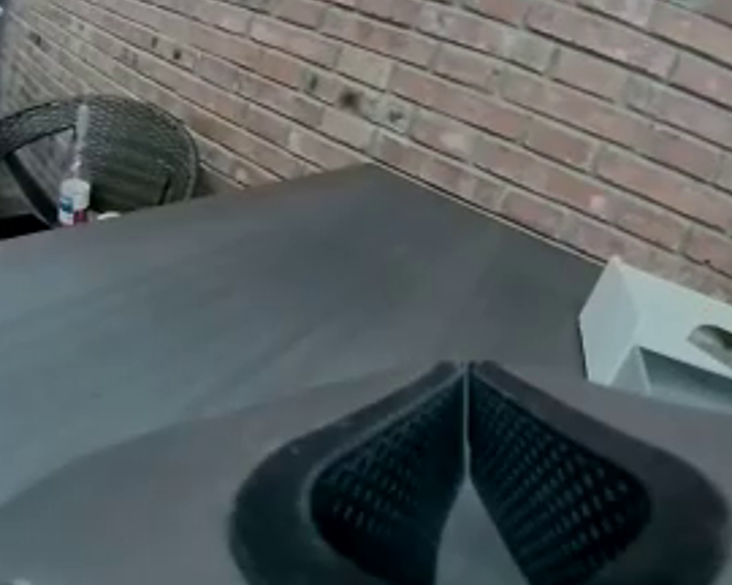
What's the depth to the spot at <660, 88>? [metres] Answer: 0.430 m.
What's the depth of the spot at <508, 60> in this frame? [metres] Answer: 0.519 m.
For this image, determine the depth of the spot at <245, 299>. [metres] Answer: 0.315 m.
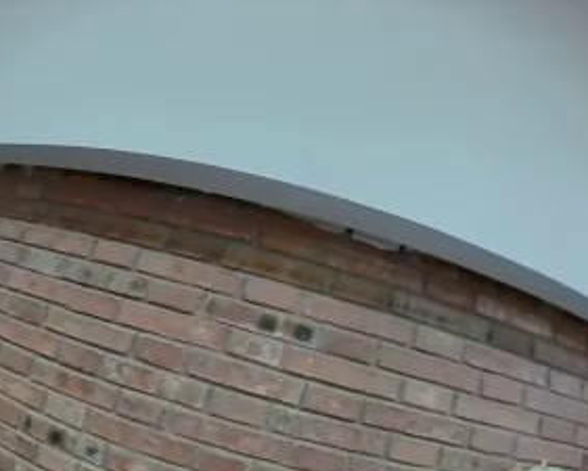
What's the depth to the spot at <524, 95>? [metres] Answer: 0.727 m.
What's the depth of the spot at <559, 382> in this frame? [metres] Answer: 0.530 m.
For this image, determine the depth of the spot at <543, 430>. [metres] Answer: 0.481 m.
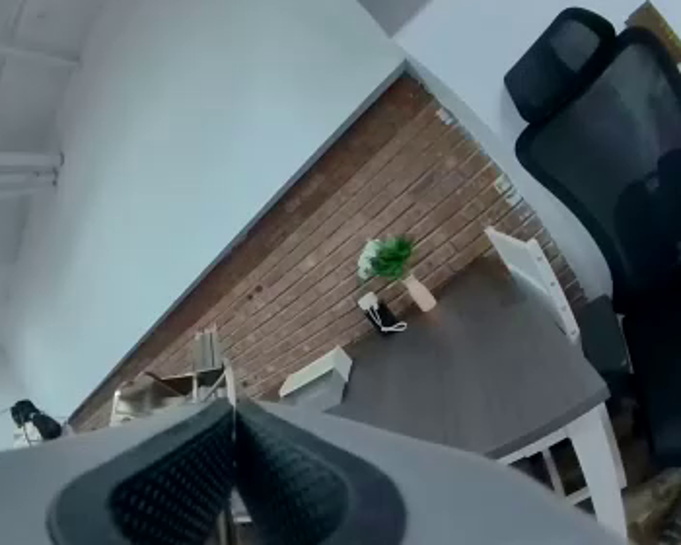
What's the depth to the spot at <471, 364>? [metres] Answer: 0.612 m.
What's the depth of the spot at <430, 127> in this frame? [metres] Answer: 1.023 m.
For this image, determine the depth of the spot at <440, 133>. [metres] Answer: 1.022 m.
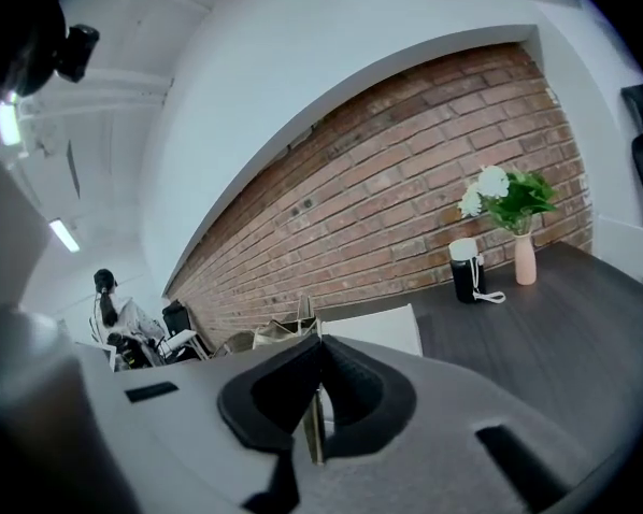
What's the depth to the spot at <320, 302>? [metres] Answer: 0.731 m.
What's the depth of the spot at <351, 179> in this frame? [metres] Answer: 0.507 m.
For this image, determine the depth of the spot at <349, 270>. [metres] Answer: 0.614 m.
